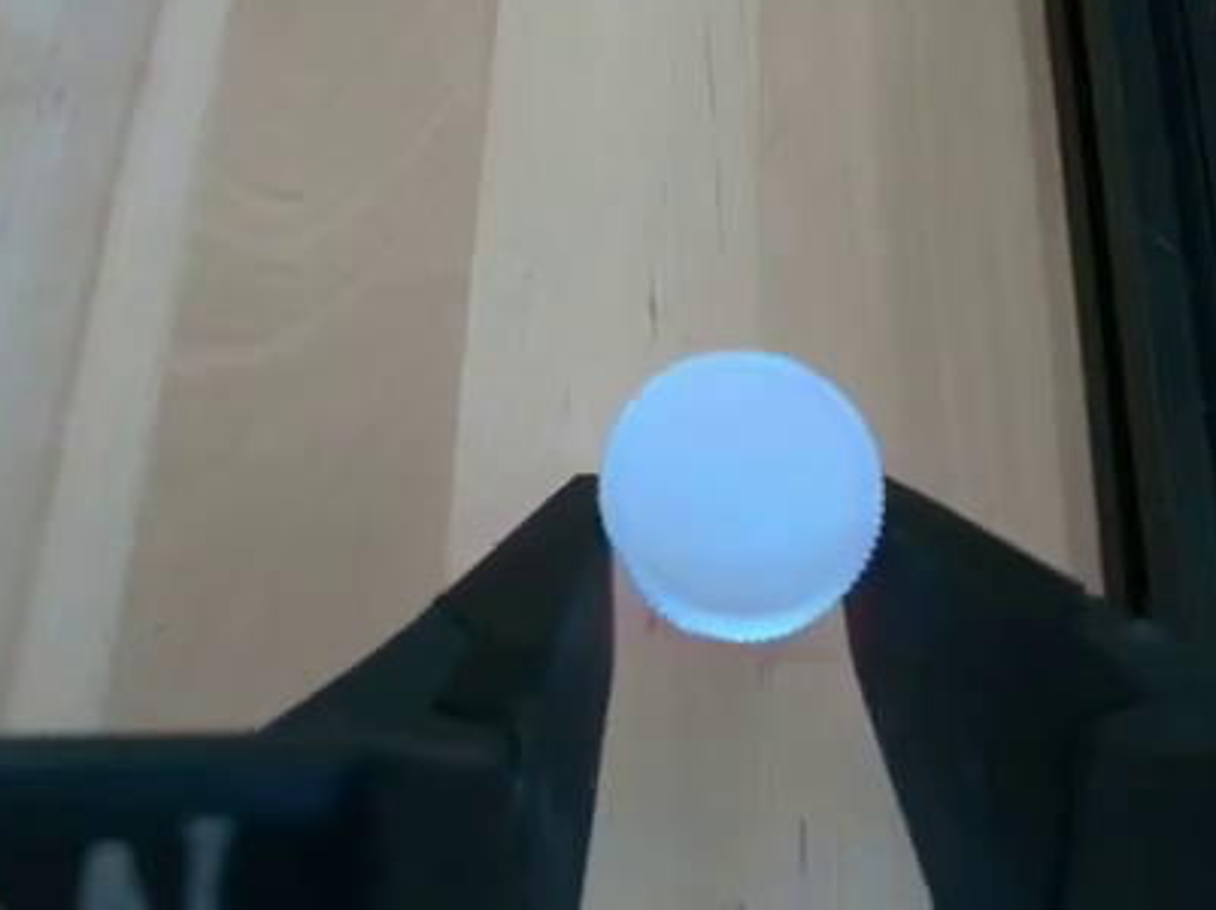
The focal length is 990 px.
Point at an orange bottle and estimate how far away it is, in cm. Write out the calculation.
Location: (738, 492)
Edges: (741, 353), (741, 641)
Apparent span = 641 − 353 = 288 px
Actual span ≈ 2.6 cm
Depth = focal length × actual span ÷ apparent span = 990 × 2.6 ÷ 288 = 8.9 cm
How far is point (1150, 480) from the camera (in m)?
0.14
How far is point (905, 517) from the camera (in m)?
0.09
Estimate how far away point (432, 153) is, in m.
0.16
